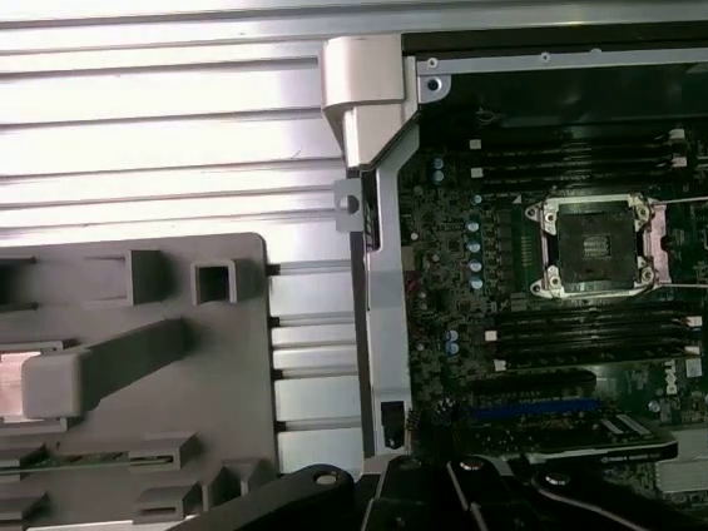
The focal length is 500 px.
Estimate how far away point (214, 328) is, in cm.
37.2
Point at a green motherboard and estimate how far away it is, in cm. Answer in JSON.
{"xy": [617, 343], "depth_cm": 36.2}
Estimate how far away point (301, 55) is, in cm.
38.4
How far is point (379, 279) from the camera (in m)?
0.222
